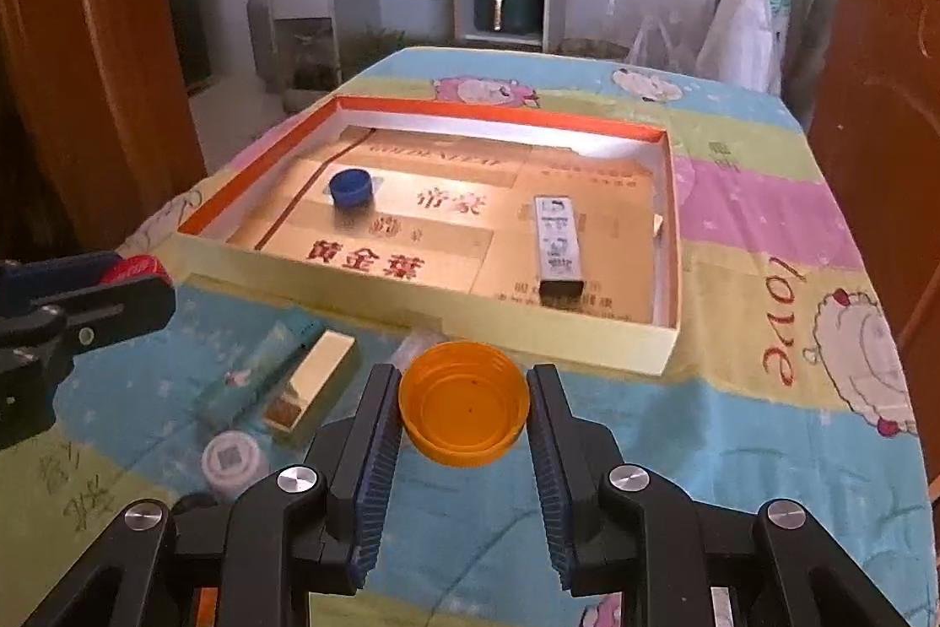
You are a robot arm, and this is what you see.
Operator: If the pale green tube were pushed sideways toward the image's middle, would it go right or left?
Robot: right
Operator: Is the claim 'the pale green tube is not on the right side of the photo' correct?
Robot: yes
